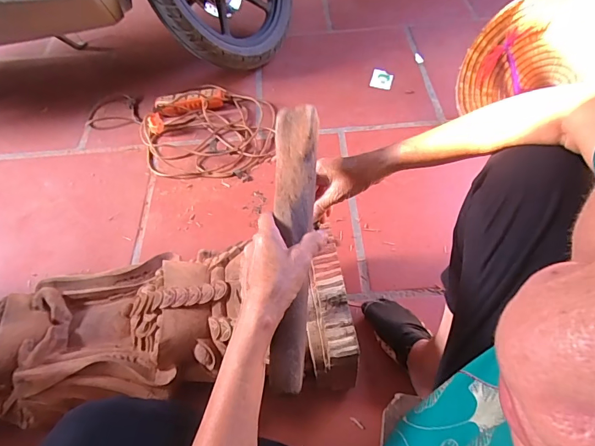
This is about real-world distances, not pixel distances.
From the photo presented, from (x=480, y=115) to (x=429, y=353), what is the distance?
37.3 centimetres

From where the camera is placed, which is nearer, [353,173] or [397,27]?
[353,173]

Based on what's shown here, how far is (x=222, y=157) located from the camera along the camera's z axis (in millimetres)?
1053

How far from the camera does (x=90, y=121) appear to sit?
3.783 ft

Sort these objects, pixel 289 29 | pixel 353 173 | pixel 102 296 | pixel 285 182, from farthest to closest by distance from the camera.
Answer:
1. pixel 289 29
2. pixel 102 296
3. pixel 353 173
4. pixel 285 182

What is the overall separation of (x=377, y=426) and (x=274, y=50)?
1126 mm

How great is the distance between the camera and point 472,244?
46.1cm

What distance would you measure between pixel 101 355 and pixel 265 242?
0.39 metres

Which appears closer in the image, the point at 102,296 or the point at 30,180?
the point at 102,296

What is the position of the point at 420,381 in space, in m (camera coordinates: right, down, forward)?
(0.206, 0.266, 0.639)

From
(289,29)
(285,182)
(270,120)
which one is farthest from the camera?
(289,29)

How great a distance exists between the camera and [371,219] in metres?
0.92

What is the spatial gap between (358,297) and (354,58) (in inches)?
33.45

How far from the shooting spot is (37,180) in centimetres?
104.8

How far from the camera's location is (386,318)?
0.72 meters

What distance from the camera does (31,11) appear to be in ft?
3.17

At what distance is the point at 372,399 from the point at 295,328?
1.305ft

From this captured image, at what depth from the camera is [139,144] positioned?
109.4 centimetres

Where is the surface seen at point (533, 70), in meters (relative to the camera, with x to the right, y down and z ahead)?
(0.661, -0.423, 1.129)

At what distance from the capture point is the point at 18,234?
940 mm

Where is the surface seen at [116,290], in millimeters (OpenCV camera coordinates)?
(-316, 120, 676)

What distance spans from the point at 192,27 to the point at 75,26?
0.972ft

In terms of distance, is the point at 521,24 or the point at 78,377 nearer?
the point at 78,377
